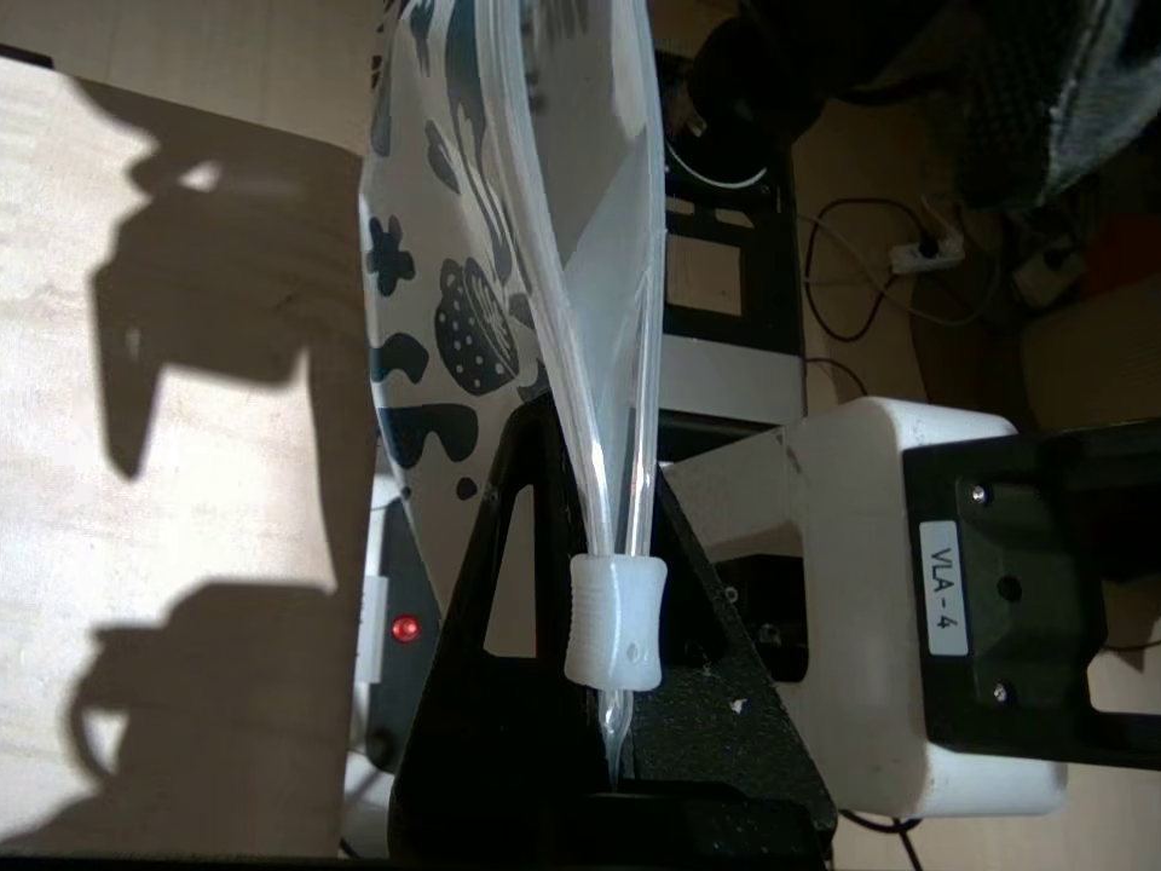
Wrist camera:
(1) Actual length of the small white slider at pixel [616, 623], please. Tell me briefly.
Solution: Judging from the image, the small white slider at pixel [616, 623] is about 1.2 centimeters long.
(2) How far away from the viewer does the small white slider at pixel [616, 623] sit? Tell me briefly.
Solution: From the lens, the small white slider at pixel [616, 623] is about 6.9 centimeters away.
